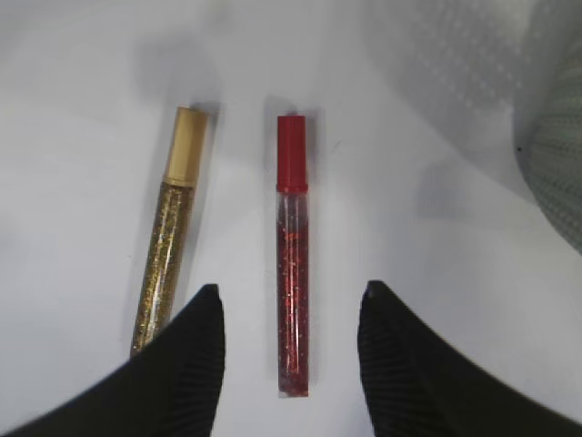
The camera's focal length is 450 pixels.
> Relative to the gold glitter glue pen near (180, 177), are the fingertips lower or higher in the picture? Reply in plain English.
In the picture, the fingertips appear lower than the gold glitter glue pen near (180, 177).
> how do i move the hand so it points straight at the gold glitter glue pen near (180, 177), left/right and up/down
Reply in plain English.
Needs 4.4 cm left and 0.5 cm up to point at the gold glitter glue pen near (180, 177).
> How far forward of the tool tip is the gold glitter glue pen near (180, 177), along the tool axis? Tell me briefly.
Around 7.6 cm forward.
